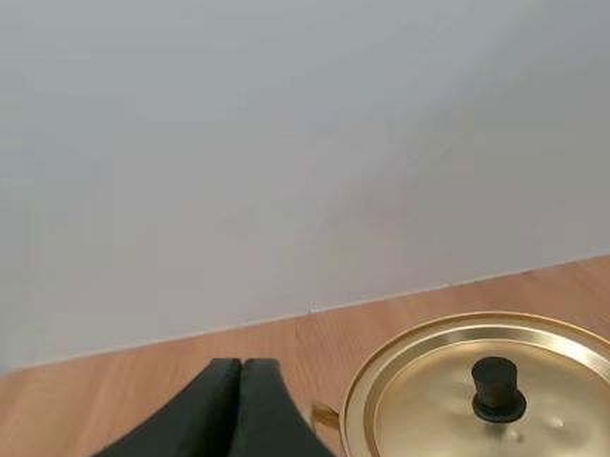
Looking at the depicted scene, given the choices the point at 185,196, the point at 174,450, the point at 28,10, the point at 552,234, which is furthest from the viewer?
the point at 552,234

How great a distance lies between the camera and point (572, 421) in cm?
27.2

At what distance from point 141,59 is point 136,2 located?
0.133 feet

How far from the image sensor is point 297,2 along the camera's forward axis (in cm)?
40.5

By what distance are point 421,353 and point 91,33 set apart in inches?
12.87

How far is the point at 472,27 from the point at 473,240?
0.616ft

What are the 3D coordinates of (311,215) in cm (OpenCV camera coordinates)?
(0.6, -1.2, 48.6)

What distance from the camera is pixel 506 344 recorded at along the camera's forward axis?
1.117 feet

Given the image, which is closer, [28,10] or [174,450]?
[174,450]

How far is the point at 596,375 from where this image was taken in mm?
302

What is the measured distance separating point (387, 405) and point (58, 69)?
1.110ft

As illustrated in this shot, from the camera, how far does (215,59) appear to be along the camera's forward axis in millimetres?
420

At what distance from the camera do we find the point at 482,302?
488mm

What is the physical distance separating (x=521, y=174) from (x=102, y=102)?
35.5cm

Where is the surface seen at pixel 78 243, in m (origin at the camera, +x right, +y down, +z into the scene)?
(-0.201, 0.013, 0.484)

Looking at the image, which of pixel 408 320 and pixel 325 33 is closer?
pixel 325 33

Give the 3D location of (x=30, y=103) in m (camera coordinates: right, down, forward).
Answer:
(-0.213, -0.097, 0.426)

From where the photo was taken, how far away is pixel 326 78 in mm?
432

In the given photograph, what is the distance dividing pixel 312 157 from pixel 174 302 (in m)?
0.192

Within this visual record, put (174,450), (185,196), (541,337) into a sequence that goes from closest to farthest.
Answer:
(174,450) → (541,337) → (185,196)

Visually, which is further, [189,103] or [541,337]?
[189,103]

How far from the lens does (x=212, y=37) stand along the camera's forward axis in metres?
0.413

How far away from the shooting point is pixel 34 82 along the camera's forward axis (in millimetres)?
419
